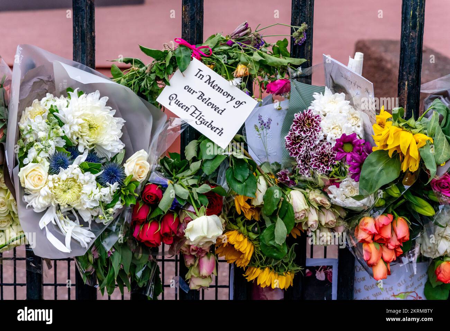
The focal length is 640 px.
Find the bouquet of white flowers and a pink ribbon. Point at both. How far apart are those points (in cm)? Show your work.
Bouquet of white flowers: pixel (74, 149), depth ≈ 108.3 cm
Pink ribbon: pixel (194, 48), depth ≈ 113.3 cm
Gap in the image plane ≈ 27.1 cm
Depth gap = 113.3 - 108.3 = 5.0 cm
Distance = sqrt(gap in the image plane^2 + depth gap^2) = sqrt(27.1^2 + 5.0^2) = 27.6 cm
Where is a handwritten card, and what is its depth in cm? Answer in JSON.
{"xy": [207, 102], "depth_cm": 114.1}
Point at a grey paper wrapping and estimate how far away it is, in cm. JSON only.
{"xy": [55, 81], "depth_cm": 110.2}
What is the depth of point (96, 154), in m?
1.097
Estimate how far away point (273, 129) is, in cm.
117.8
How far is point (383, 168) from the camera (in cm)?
107.8
